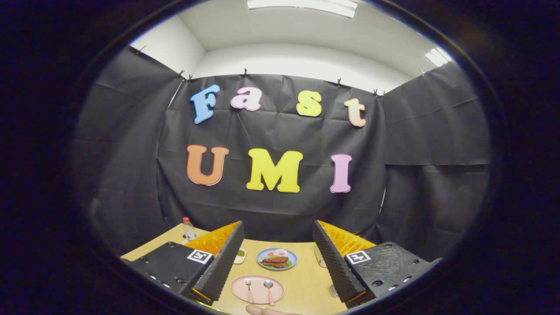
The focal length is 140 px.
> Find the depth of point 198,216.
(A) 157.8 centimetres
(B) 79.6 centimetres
(B) 79.6 centimetres
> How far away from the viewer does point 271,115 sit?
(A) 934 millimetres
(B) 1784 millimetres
(A) 934 millimetres
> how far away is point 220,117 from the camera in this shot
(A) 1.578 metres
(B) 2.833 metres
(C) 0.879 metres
(C) 0.879 metres
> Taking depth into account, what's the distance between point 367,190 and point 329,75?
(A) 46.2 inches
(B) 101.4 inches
(A) 46.2 inches
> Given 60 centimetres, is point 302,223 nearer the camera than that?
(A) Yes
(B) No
(B) No
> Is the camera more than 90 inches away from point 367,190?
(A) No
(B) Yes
(A) No
